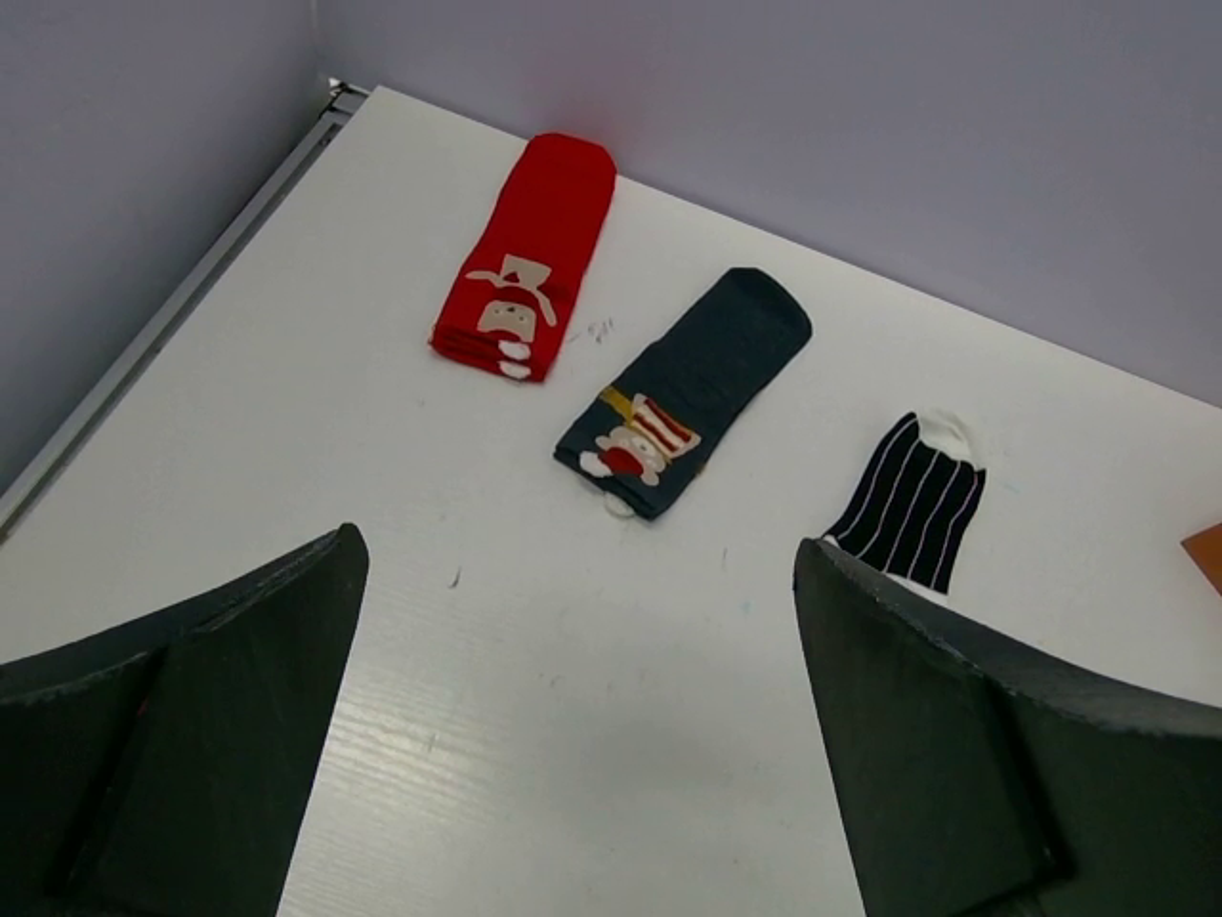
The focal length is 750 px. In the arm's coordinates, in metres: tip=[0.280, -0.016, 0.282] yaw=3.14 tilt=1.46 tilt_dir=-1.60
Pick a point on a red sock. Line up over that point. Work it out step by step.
Red sock: at (510, 300)
Going straight down, the gripper lands at: (460, 783)
Offset right in the picture ≈ -0.003 m
Offset up in the picture ≈ 0.310 m
Picture right, in the arm's axes = (cos(yaw), sin(yaw)) = (cos(3.14), sin(3.14)) = (-1.000, 0.002)
Picture up, in the arm's axes = (-sin(yaw), cos(yaw)) = (-0.002, -1.000)
Move = offset right × picture right + offset up × picture up = -0.003 × (-1.000, 0.002) + 0.310 × (-0.002, -1.000) = (0.002, -0.310) m
Target = tip + move = (0.280, -0.016) + (0.002, -0.310) = (0.282, -0.326) m
Distance to move = √(0.002² + (-0.310)²) = 0.310 m
Lined up to begin with (within 0.02 m)? 0.310 ≥ 0.02, so no
